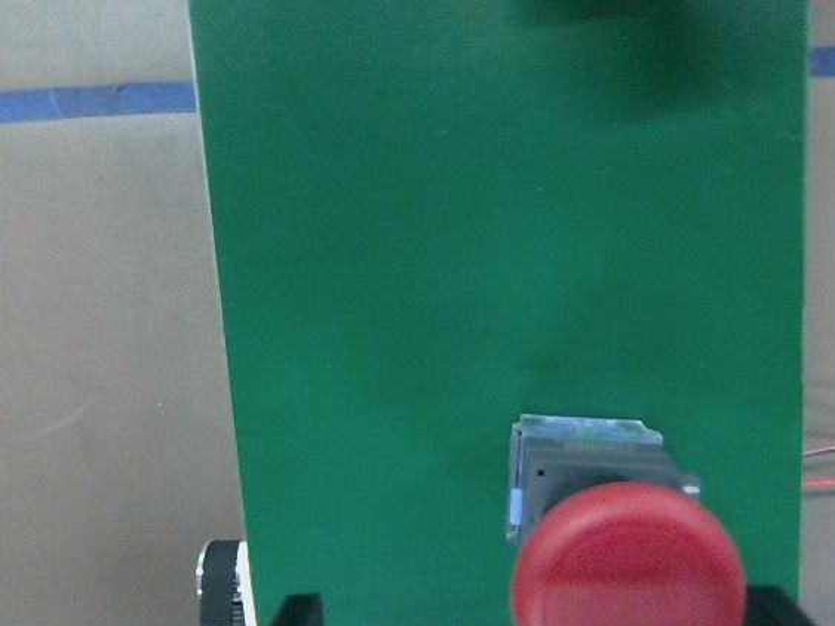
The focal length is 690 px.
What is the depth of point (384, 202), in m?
0.17
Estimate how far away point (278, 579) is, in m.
0.19
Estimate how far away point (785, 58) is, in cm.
16.7
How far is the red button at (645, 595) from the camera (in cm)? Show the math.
True size ≈ 4.4 cm
Edge pixels: (512, 595), (743, 595)
Size in the image = 743 - 512 = 231 px
Distance from the camera = focal length × true size / size in the image = 690 × 4.4 / 231 = 13.1 cm
